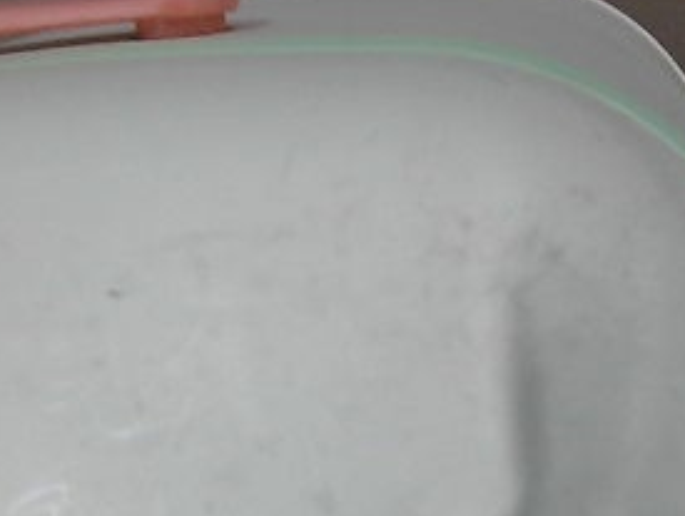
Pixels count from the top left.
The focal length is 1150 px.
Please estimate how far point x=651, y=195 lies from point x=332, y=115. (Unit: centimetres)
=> 4.1 cm
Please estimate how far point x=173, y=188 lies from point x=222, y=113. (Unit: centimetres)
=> 1.1 cm
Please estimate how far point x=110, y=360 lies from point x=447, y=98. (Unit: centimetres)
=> 5.5 cm
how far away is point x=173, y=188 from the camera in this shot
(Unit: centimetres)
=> 14.8 cm
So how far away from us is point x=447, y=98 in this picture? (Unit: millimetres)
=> 144 mm
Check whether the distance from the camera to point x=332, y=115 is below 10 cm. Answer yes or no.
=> no
